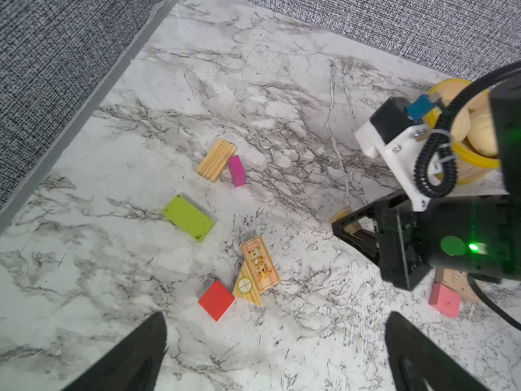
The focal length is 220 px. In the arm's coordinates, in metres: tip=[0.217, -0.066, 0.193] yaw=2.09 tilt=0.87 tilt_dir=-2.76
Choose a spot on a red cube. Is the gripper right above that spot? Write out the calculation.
Red cube: at (217, 299)
Going straight down, the gripper lands at: (246, 306)
Gap right in the picture ≈ -0.034 m
Gap up in the picture ≈ 0.008 m
Picture right, in the arm's axes = (cos(yaw), sin(yaw)) = (cos(2.09), sin(2.09)) = (-0.496, 0.868)
Picture up, in the arm's axes = (-sin(yaw), cos(yaw)) = (-0.868, -0.496)
Move = gap right * picture right + gap up * picture up = -0.034 * (-0.496, 0.868) + 0.008 * (-0.868, -0.496) = (0.010, -0.033) m
New position = tip + move = (0.217, -0.066) + (0.010, -0.033) = (0.227, -0.099) m
Length of the move = sqrt(0.010^2 + (-0.033)^2) = 0.034 m
Lined up (within 0.02 m)? 0.034 >= 0.02, so no
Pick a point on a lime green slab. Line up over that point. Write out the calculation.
Lime green slab: at (182, 213)
Going straight down, the gripper lands at: (246, 306)
Gap right in the picture ≈ -0.086 m
Gap up in the picture ≈ 0.102 m
Picture right, in the arm's axes = (cos(yaw), sin(yaw)) = (cos(2.09), sin(2.09)) = (-0.496, 0.868)
Picture up, in the arm's axes = (-sin(yaw), cos(yaw)) = (-0.868, -0.496)
Move = gap right * picture right + gap up * picture up = -0.086 * (-0.496, 0.868) + 0.102 * (-0.868, -0.496) = (-0.046, -0.125) m
New position = tip + move = (0.217, -0.066) + (-0.046, -0.125) = (0.171, -0.191) m
Length of the move = sqrt((-0.046)^2 + (-0.125)^2) = 0.133 m
Lined up before moving (within 0.02 m)? 0.133 >= 0.02, so no
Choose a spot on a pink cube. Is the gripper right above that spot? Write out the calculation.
Pink cube: at (445, 300)
Going straight down, the gripper lands at: (246, 306)
Gap right in the picture ≈ 0.262 m
Gap up in the picture ≈ 0.003 m
Picture right, in the arm's axes = (cos(yaw), sin(yaw)) = (cos(2.09), sin(2.09)) = (-0.496, 0.868)
Picture up, in the arm's axes = (-sin(yaw), cos(yaw)) = (-0.868, -0.496)
Move = gap right * picture right + gap up * picture up = 0.262 * (-0.496, 0.868) + 0.003 * (-0.868, -0.496) = (-0.133, 0.226) m
New position = tip + move = (0.217, -0.066) + (-0.133, 0.226) = (0.084, 0.160) m
Length of the move = sqrt((-0.133)^2 + 0.226^2) = 0.262 m
Lined up (within 0.02 m)? 0.262 >= 0.02, so no
